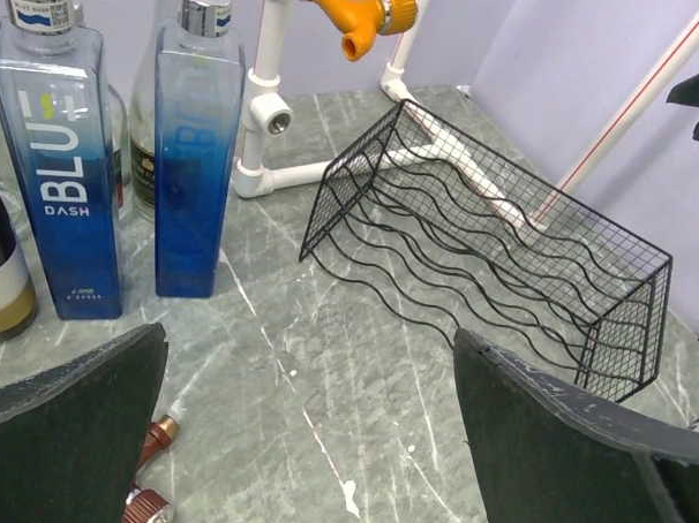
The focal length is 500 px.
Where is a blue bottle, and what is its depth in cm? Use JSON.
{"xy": [198, 51], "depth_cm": 32.8}
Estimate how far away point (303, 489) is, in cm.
45.4
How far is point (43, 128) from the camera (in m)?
0.314
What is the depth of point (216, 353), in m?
0.510
